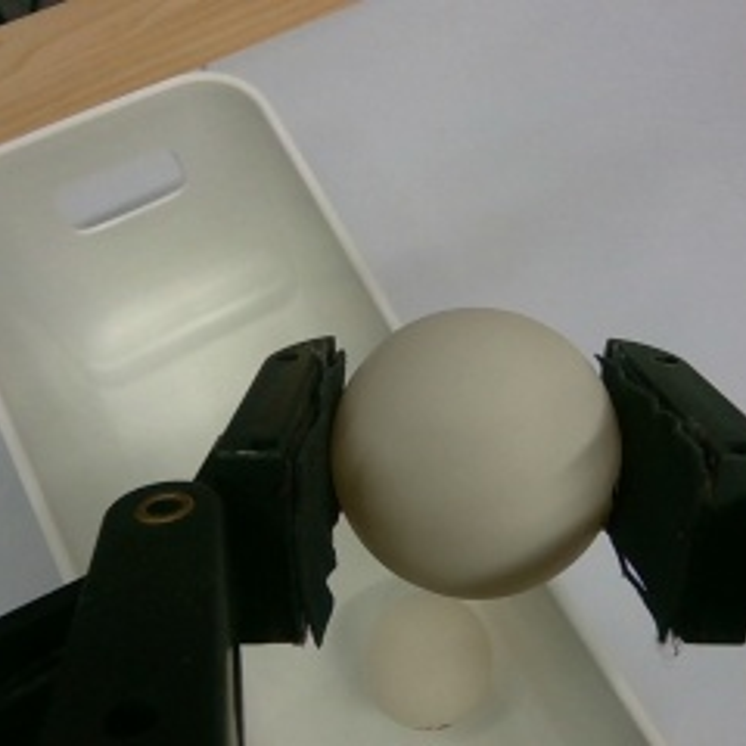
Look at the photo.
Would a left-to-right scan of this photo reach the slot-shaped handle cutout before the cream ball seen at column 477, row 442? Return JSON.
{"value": "yes"}
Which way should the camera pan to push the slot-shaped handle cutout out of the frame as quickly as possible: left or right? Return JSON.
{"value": "right"}
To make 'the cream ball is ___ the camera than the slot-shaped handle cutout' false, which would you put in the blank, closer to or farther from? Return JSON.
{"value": "farther from"}
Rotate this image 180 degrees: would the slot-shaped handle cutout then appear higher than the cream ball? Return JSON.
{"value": "no"}
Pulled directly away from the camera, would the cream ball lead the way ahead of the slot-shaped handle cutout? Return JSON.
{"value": "no"}
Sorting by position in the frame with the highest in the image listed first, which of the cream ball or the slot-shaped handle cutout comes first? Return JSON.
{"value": "the slot-shaped handle cutout"}
